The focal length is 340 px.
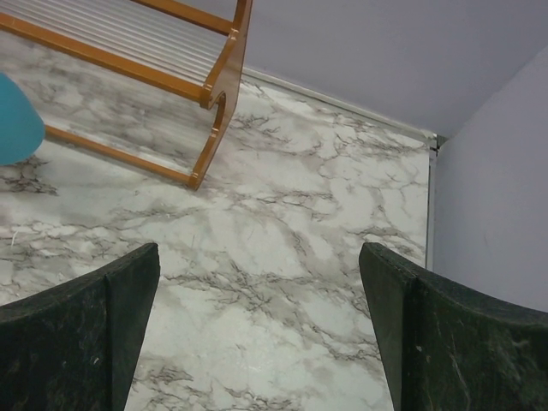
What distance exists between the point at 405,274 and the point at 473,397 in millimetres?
38

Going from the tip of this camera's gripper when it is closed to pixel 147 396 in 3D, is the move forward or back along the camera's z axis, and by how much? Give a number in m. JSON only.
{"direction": "forward", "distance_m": 0.235}

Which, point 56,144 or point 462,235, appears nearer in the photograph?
point 56,144

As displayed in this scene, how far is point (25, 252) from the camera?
42.4cm

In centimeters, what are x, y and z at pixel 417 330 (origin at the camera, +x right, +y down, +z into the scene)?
(3.9, 3.4, 9.3)

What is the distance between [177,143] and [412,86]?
16.65 inches

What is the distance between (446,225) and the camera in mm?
580

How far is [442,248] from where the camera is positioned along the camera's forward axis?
0.567m

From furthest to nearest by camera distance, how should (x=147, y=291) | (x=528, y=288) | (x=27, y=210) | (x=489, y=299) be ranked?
(x=27, y=210) > (x=528, y=288) > (x=147, y=291) > (x=489, y=299)

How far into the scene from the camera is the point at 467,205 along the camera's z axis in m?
0.555

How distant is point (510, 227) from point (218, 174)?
1.385 feet

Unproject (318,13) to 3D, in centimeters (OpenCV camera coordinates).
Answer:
(6.9, -30.8, 53.2)

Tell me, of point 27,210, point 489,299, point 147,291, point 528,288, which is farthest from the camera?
point 27,210

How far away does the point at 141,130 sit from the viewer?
535 mm

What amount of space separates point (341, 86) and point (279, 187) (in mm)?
249

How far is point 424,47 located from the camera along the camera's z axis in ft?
1.764

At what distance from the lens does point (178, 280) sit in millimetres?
448

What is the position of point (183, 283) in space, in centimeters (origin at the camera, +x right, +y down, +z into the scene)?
(-12.2, 10.2, 44.7)

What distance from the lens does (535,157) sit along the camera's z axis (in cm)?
44.5

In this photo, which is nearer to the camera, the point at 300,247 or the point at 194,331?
the point at 194,331

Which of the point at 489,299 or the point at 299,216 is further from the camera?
the point at 299,216

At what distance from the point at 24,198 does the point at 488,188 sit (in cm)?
67.4

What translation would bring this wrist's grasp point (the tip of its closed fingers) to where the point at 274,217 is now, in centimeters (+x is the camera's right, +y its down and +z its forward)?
(0.5, -0.3, 36.8)

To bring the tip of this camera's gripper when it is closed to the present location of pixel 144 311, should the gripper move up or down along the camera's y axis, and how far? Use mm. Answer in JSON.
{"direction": "down", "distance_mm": 22}

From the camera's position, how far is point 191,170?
52.2 centimetres

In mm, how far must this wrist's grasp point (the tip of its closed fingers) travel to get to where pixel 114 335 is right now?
66

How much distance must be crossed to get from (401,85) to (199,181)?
0.398m
